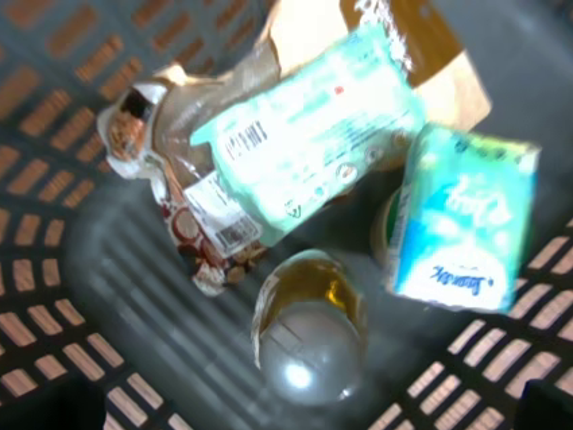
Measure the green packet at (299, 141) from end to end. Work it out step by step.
True size ≈ 12.2 cm
Edges: (227, 192), (401, 71)
Size in the image = √((401 - 227)² + (192 - 71)²) = 212 px
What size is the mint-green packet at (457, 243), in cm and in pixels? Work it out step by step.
True size ≈ 7.3 cm
Edges: (445, 304), (479, 135)
Size in the image = √((479 - 445)² + (304 - 135)²) = 172 px
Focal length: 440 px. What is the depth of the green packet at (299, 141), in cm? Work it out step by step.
Depth = focal length × true size / size in the image = 440 × 12.2 / 212 = 25.3 cm
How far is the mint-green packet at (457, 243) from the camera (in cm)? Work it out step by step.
Depth = focal length × true size / size in the image = 440 × 7.3 / 172 = 18.7 cm
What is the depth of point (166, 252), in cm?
29.5
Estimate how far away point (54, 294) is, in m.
0.266
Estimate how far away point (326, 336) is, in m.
0.128
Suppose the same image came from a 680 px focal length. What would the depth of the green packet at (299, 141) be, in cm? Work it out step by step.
Depth = focal length × true size / size in the image = 680 × 12.2 / 212 = 39.1 cm
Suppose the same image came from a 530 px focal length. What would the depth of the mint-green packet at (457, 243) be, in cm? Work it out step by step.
Depth = focal length × true size / size in the image = 530 × 7.3 / 172 = 22.5 cm
